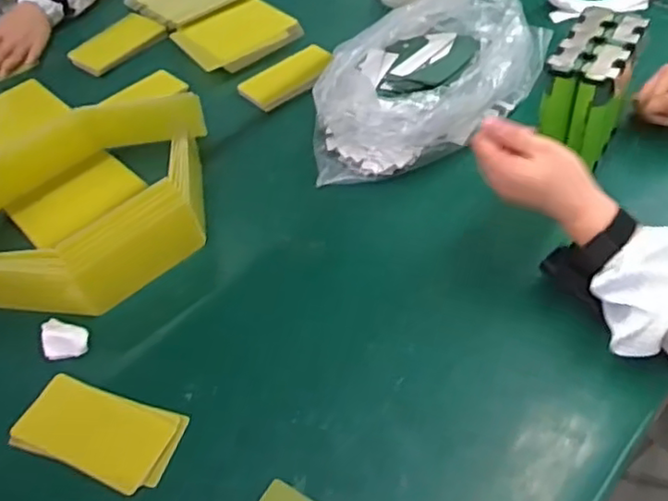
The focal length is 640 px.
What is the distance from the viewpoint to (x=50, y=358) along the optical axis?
61.7 cm

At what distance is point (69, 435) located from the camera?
55.7 centimetres

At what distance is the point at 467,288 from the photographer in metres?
0.661

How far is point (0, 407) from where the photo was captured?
59.1 centimetres

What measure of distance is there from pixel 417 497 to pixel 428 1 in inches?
25.86

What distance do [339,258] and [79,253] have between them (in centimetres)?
26.5

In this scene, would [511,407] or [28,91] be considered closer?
[511,407]

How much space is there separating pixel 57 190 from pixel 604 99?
0.631 meters

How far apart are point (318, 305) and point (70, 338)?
9.59 inches

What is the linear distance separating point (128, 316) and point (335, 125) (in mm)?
306

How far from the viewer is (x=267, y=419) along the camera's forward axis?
1.863ft

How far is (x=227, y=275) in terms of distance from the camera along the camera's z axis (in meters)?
0.687

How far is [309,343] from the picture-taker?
2.031 ft

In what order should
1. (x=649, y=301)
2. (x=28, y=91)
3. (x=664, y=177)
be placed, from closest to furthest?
(x=649, y=301) → (x=664, y=177) → (x=28, y=91)

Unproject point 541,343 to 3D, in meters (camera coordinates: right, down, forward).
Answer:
(0.191, 0.085, 0.581)

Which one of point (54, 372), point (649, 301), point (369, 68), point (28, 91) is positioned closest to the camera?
point (649, 301)

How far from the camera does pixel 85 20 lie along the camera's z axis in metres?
1.046

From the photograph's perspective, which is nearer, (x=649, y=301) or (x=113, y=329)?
(x=649, y=301)

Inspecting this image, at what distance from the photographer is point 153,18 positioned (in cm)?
100.4

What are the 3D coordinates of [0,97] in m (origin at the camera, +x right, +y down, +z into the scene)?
(-0.472, -0.216, 0.914)

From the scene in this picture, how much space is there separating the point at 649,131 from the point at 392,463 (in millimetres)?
521

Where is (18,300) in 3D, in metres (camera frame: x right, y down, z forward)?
(-0.326, 0.052, 0.668)

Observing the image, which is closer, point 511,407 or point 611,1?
point 511,407
